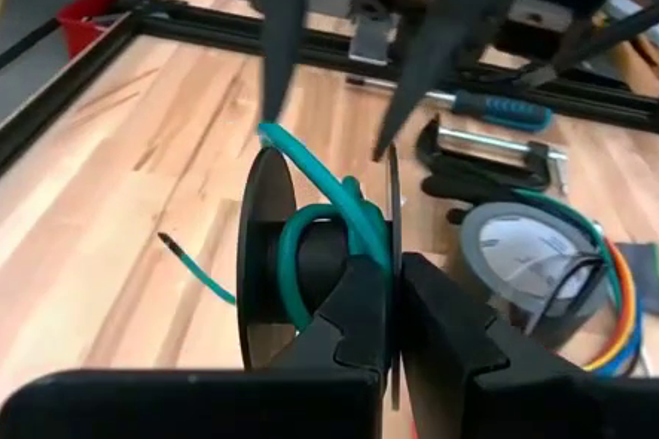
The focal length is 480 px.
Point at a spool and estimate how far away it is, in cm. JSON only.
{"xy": [519, 247], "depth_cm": 37.4}
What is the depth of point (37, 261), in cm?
35.1
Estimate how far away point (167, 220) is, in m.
0.402
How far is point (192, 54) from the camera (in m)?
0.616
